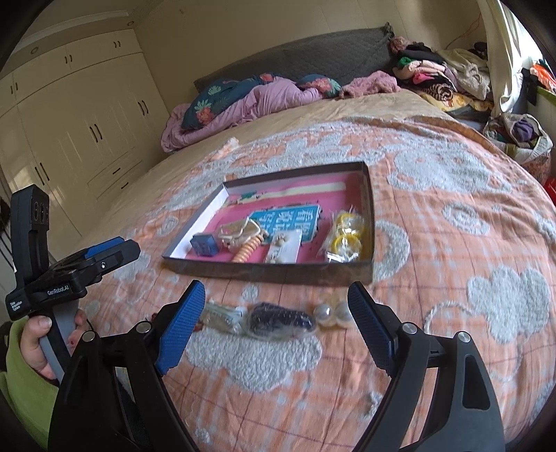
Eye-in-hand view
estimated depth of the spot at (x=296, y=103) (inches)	51.3
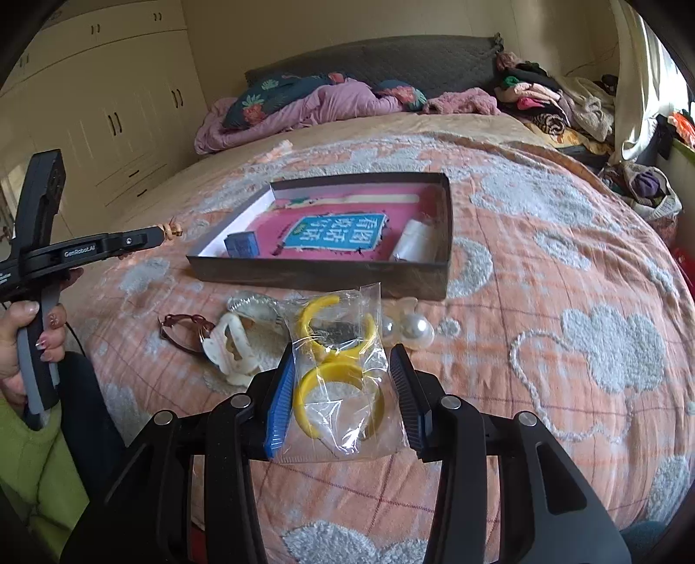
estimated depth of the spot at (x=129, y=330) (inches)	10.8
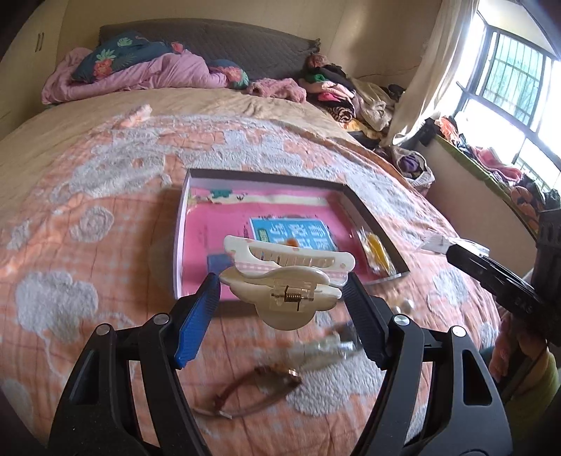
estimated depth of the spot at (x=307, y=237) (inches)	12.5
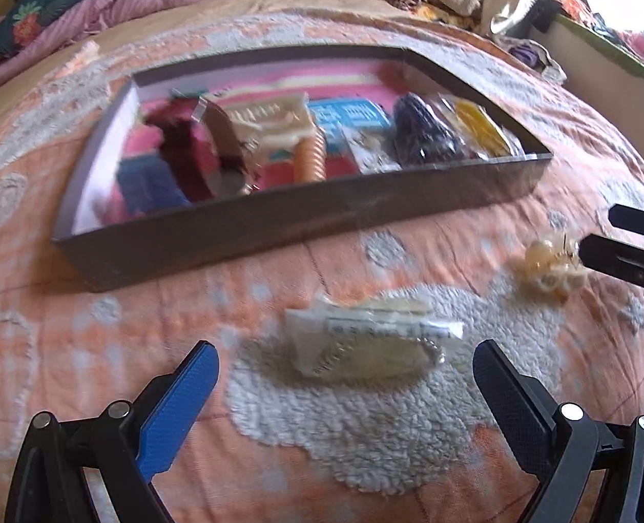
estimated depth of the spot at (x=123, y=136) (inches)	8.2
